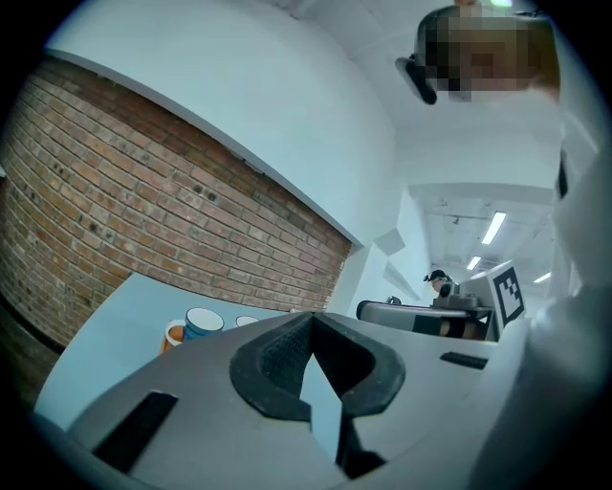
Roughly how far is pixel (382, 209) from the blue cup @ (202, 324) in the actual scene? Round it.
Roughly 133 centimetres in a straight line.
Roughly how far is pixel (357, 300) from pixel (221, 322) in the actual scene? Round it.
Roughly 103 centimetres in a straight line.
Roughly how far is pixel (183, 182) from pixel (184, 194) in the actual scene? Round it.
Roughly 5 centimetres in a straight line.
